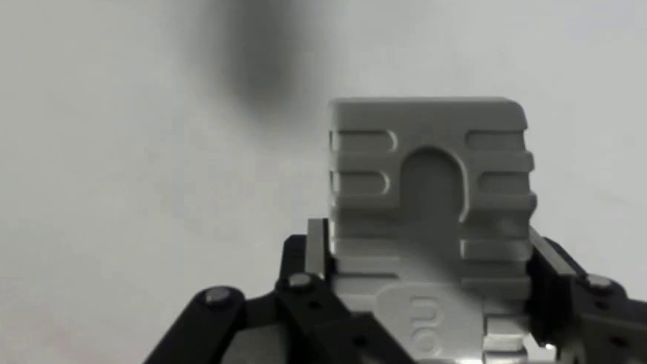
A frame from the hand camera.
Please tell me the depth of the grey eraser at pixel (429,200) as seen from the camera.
approx. 147 millimeters

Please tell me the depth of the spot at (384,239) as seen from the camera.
approx. 146 millimeters

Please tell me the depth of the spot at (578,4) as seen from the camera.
approx. 374 millimeters

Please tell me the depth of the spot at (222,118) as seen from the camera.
approx. 369 millimeters

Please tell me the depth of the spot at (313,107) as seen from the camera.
approx. 371 millimeters

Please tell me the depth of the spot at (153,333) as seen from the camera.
approx. 365 millimeters

